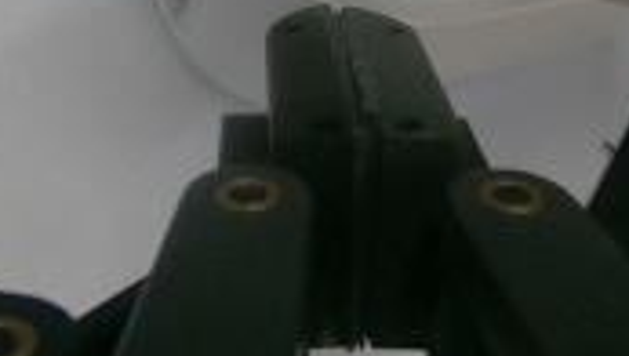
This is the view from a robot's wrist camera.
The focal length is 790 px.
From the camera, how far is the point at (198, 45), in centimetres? About 14.1 centimetres.
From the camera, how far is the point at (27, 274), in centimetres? About 13.7 centimetres.
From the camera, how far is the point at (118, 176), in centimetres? About 14.7 centimetres.
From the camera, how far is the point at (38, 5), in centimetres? About 15.0 centimetres.
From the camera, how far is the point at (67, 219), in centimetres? About 14.2 centimetres.
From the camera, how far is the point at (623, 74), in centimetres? About 19.6 centimetres.
